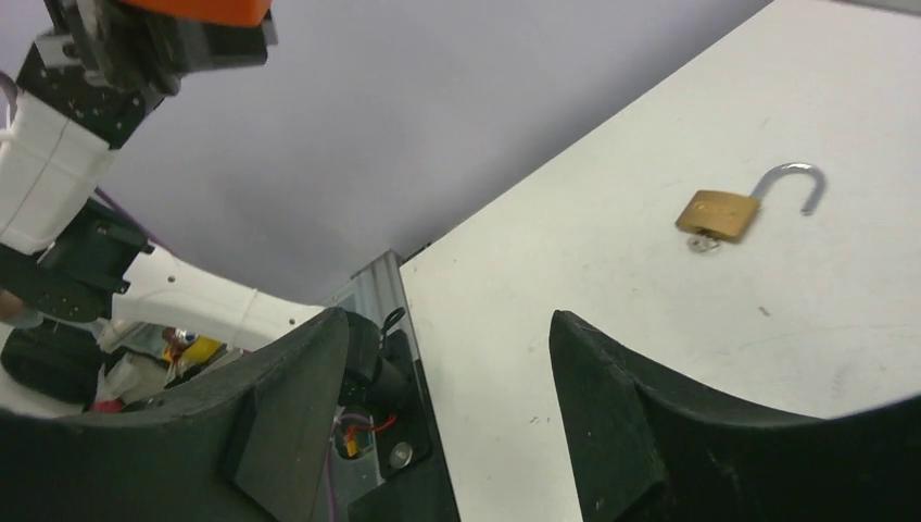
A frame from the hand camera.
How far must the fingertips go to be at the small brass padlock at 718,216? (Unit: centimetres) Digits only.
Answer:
44.3
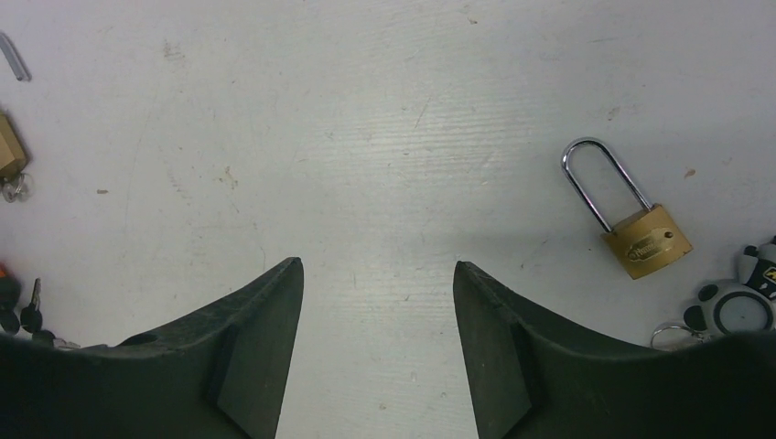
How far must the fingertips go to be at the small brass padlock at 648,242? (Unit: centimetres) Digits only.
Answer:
13.7
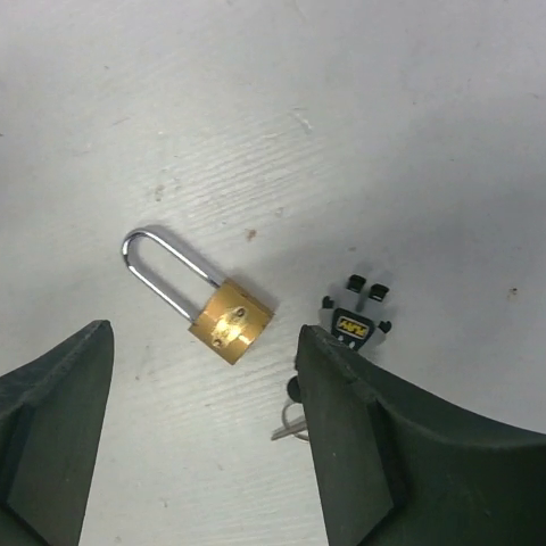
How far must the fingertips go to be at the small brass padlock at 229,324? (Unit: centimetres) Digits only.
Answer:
6.4
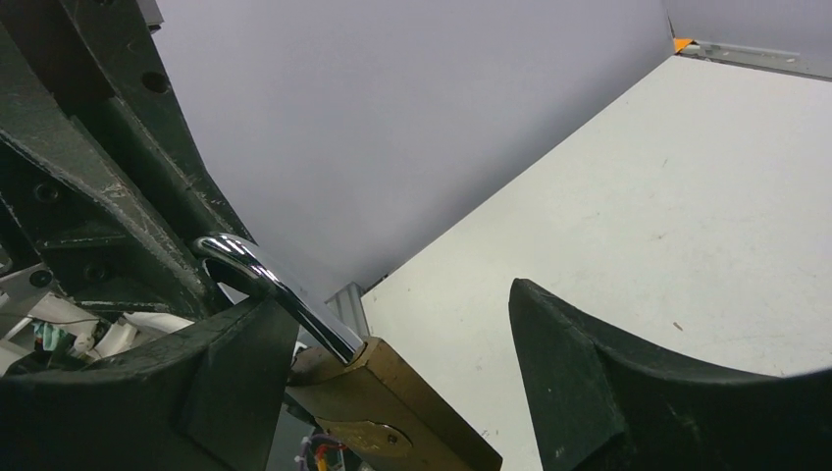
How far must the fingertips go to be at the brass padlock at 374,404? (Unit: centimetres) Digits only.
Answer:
4.6
